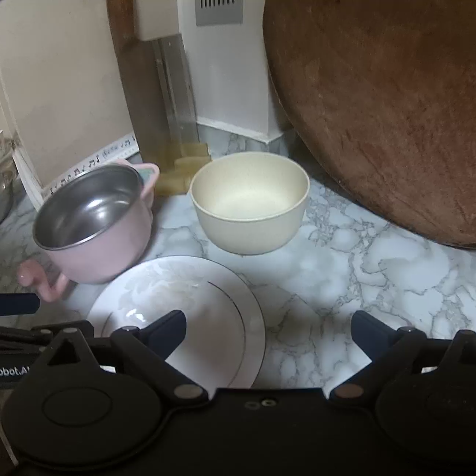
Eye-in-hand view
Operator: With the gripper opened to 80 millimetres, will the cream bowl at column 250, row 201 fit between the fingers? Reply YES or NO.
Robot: NO
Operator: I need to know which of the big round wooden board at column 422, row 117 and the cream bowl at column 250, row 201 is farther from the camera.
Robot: The cream bowl
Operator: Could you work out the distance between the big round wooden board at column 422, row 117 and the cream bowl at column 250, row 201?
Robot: 8 inches
